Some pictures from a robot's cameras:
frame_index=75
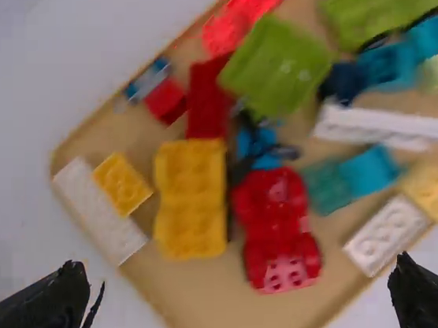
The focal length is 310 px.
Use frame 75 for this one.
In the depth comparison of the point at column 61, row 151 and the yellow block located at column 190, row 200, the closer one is the yellow block located at column 190, row 200.
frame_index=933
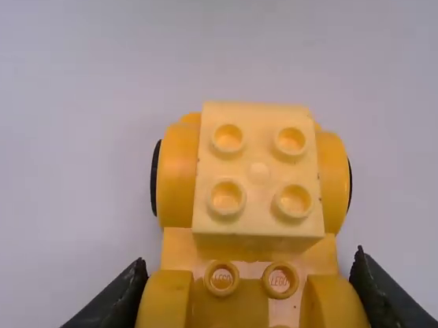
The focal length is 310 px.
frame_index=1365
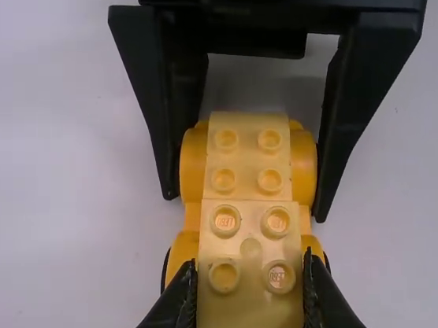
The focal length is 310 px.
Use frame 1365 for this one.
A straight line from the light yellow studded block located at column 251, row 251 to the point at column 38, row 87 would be 16 cm long.
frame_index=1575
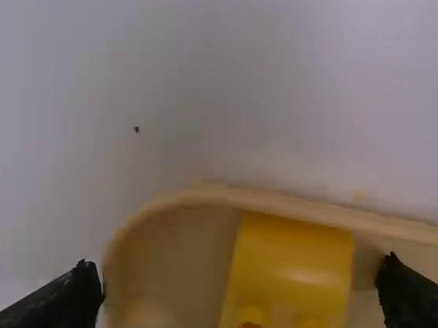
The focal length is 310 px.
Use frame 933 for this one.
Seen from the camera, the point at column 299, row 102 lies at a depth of 13 cm.
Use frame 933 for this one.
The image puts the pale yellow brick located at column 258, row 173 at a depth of 7 cm.
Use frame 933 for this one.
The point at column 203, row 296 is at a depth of 8 cm.
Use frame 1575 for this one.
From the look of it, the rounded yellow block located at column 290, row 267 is 8 cm from the camera.
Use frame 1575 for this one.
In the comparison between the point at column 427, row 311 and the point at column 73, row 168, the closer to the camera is the point at column 427, row 311.
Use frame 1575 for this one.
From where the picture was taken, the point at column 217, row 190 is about 9 cm away.
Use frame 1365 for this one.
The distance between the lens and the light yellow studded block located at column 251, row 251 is 10 cm.
